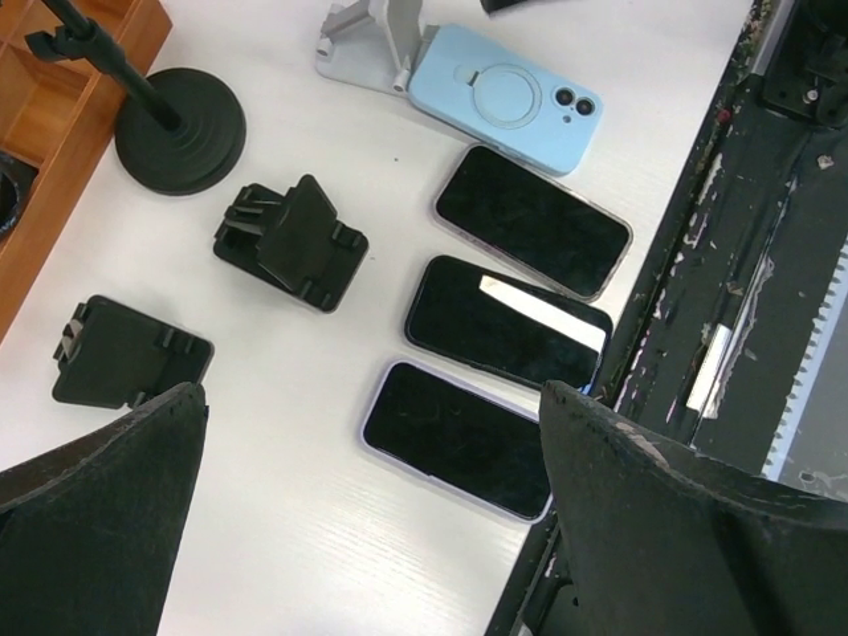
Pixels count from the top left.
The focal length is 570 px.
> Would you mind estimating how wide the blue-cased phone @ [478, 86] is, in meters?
0.078 m
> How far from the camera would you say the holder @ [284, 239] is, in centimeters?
37.9 cm
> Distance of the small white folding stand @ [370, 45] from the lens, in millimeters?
480 mm
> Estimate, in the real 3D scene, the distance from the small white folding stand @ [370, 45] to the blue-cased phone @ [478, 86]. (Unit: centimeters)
10.0 cm
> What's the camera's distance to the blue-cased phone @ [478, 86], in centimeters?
46.0 cm
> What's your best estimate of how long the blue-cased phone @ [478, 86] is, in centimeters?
15.1 cm
